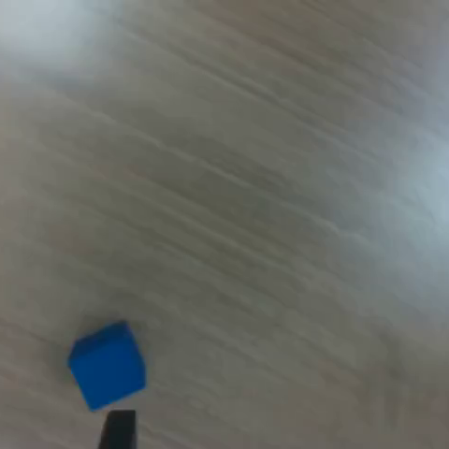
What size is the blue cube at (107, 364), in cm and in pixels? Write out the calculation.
Actual size ≈ 3.1 cm
Endpoints: (93, 334), (123, 397)
Apparent size = √((123 - 93)² + (397 - 334)²) = 70 px
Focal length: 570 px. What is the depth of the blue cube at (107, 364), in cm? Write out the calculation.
Depth = focal length × actual size / apparent size = 570 × 3.1 / 70 = 25.2 cm
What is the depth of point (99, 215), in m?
0.257
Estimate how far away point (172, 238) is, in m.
0.261
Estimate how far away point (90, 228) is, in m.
0.258
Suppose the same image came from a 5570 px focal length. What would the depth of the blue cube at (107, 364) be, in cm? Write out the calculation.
Depth = focal length × actual size / apparent size = 5570 × 3.1 / 70 = 246.7 cm
